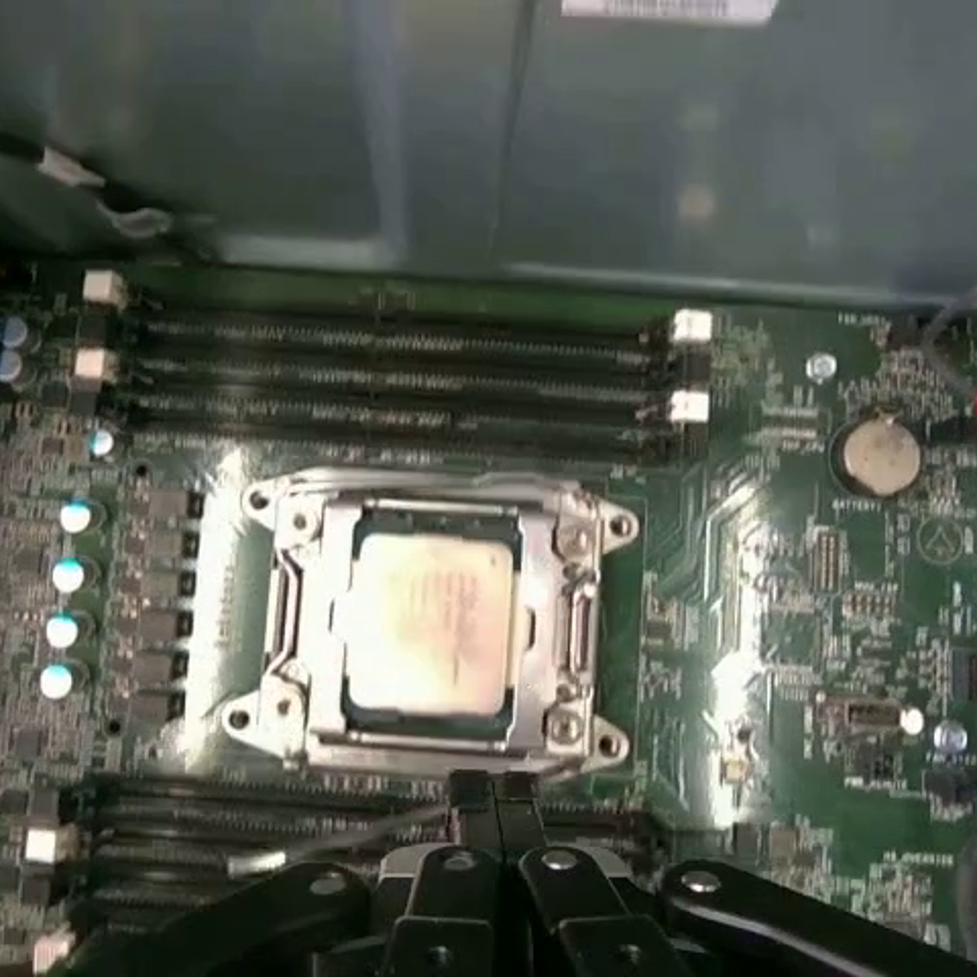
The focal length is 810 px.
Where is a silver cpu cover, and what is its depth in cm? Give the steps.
Position in the image: (430, 640)
Endpoints: (269, 617), (594, 629)
Size in the image = √((594 - 269)² + (629 - 617)²) = 325 px
Real size ≈ 8.2 cm
Depth = focal length × real size / size in the image = 810 × 8.2 / 325 = 20.4 cm
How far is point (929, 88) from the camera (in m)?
0.13
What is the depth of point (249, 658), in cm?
20.6
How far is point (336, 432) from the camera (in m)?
0.21
